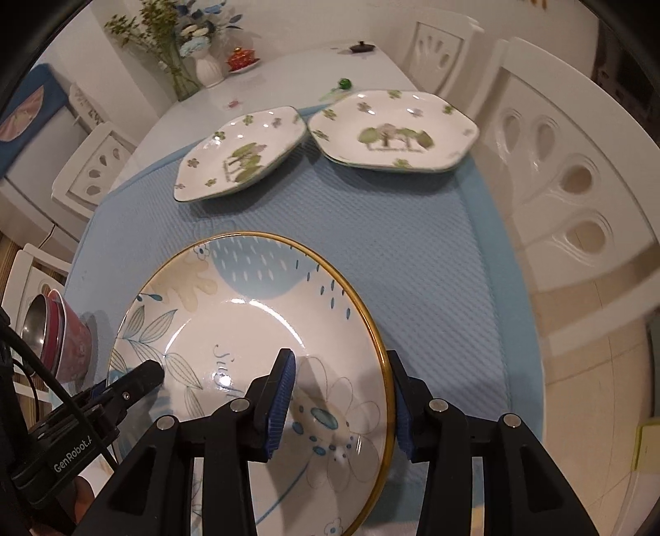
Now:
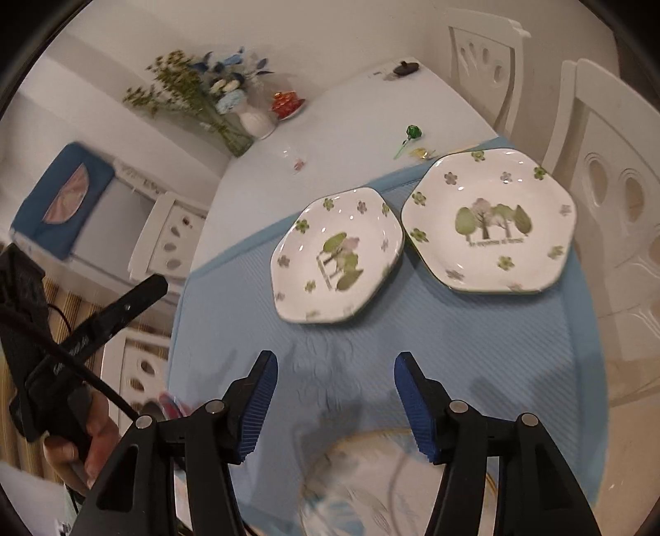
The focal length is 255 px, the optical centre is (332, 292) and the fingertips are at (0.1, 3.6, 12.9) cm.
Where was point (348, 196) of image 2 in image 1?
[268, 114]
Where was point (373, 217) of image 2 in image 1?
[284, 128]
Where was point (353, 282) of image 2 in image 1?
[250, 174]
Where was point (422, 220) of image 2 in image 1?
[328, 128]
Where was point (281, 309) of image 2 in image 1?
[178, 194]
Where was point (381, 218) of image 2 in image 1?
[290, 126]
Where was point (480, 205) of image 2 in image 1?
[386, 127]
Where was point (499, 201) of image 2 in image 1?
[405, 126]
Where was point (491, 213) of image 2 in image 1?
[395, 132]
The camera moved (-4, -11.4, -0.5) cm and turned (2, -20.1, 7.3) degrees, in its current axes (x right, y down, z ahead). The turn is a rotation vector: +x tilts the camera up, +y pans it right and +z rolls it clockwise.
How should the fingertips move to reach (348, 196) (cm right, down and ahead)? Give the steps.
Same point in image 1: (268, 114)
Lens distortion: too large to triangulate
Depth by eye ≈ 33.7 cm
Right of the camera ≈ 2.3 cm
Down from the camera ≈ -13.5 cm
Offset = (right, down, depth) - fingertips = (2.3, -13.5, 33.7) - (0.1, 3.6, 12.9) = (2.2, -17.1, 20.8) cm
Is that point where the fingertips would close? no
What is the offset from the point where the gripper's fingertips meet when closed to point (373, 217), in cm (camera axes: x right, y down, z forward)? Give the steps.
Same point in image 1: (284, 128)
Lens distortion: too large to triangulate
Depth by eye ≈ 31.4 cm
Right of the camera ≈ 5.3 cm
Down from the camera ≈ -9.7 cm
Offset = (right, down, depth) - fingertips = (5.3, -9.7, 31.4) - (0.1, 3.6, 12.9) = (5.2, -13.3, 18.5) cm
Is that point where the fingertips would close? no
